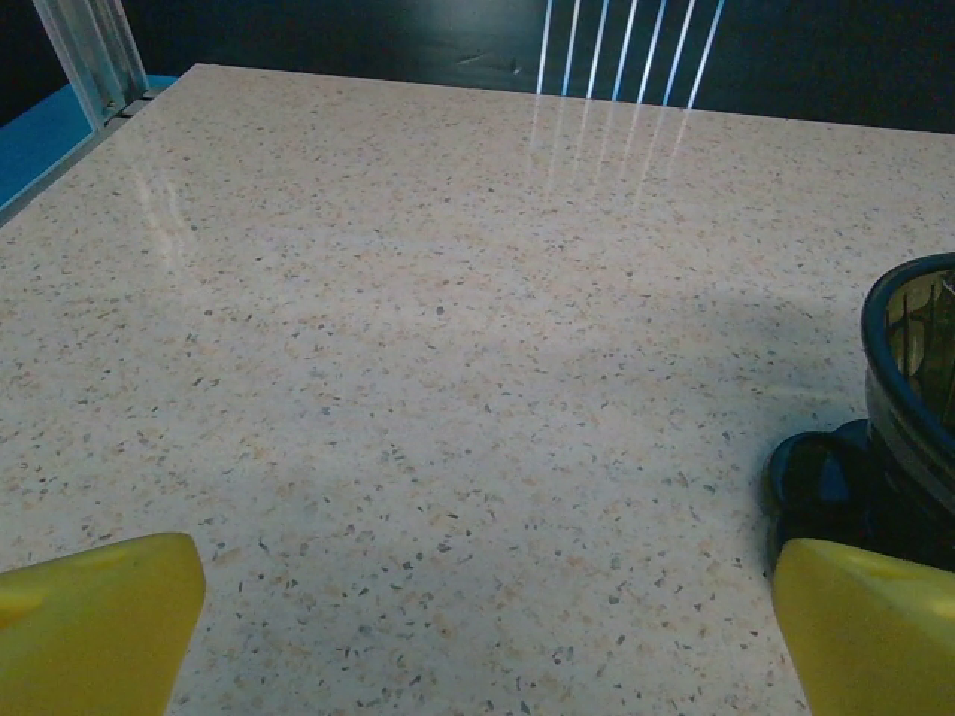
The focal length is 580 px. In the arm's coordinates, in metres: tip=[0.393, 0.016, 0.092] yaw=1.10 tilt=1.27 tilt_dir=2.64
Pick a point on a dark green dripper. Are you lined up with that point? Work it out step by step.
Dark green dripper: at (910, 403)
Where the gripper would land if lowered vertically: (462, 710)
Offset right in the image: about 0.091 m
Offset up in the image: about 0.040 m
Image right, in the arm's axes = (cos(yaw), sin(yaw)) = (cos(1.10), sin(1.10)) = (0.454, 0.891)
Image up, in the arm's axes = (-sin(yaw), cos(yaw)) = (-0.891, 0.454)
Move = offset right * image right + offset up * image up = 0.091 * (0.454, 0.891) + 0.040 * (-0.891, 0.454) = (0.006, 0.099) m
Goal = tip + move = (0.393, 0.016) + (0.006, 0.099) = (0.399, 0.115) m
Length of the move = sqrt(0.006^2 + 0.099^2) = 0.099 m
Lined up (within 0.02 m)? 0.099 >= 0.02, so no
